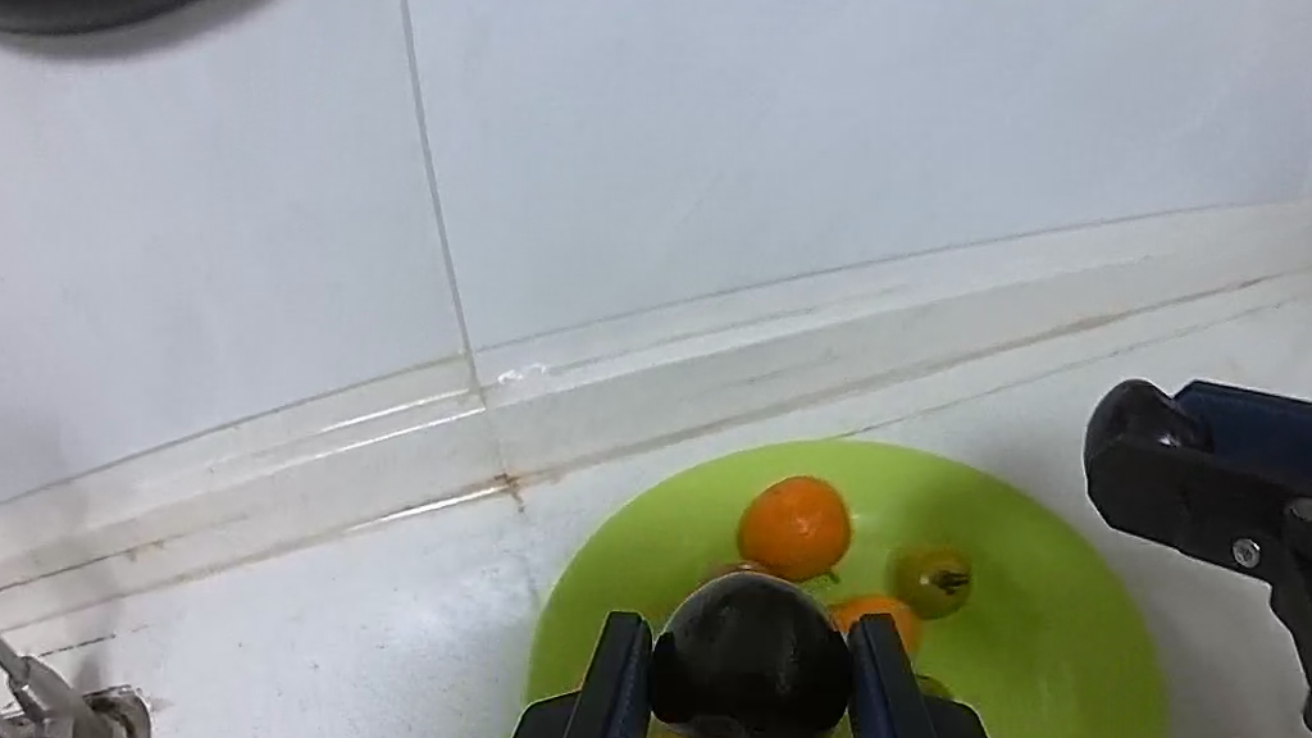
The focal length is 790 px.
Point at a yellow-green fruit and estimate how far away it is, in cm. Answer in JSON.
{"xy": [932, 574], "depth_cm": 27.0}
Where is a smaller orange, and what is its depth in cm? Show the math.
Position in the image: (796, 523)
Edges: (751, 504), (846, 551)
Apparent span = √((846 - 751)² + (551 - 504)²) = 106 px
Real span ≈ 3.9 cm
Distance = focal length × real span / apparent span = 790 × 3.9 / 106 = 29.1 cm
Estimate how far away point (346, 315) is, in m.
0.28
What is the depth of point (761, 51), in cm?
28.0
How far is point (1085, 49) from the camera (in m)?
0.34
